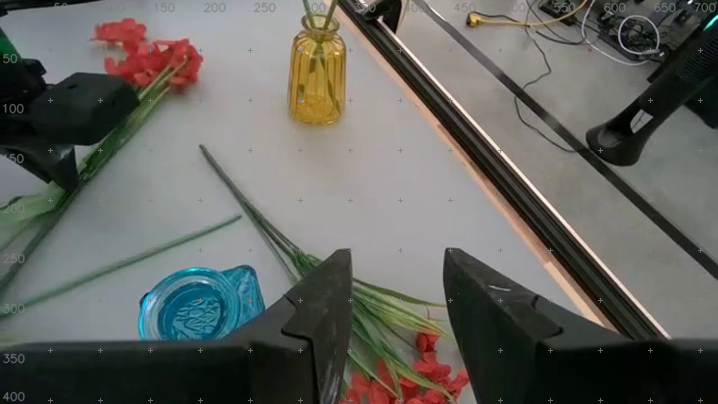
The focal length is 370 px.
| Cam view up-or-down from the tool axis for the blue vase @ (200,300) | Down |
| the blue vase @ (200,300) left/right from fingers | 9.4 cm left |
